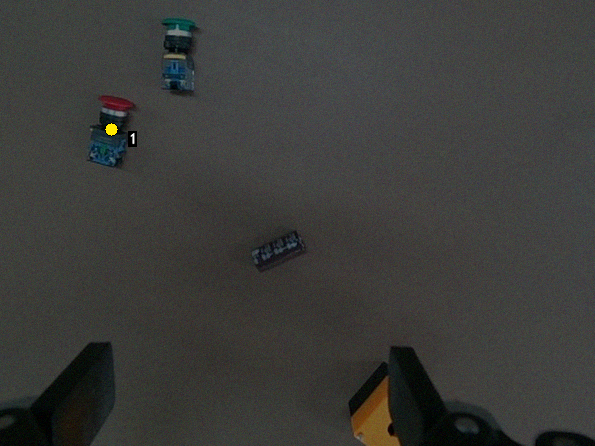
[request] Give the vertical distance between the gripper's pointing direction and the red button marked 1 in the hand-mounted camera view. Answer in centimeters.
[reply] 8.3 centimetres up
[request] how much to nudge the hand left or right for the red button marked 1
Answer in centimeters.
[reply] 18.9 centimetres to the left
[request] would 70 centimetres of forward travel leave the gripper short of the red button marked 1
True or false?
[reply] false
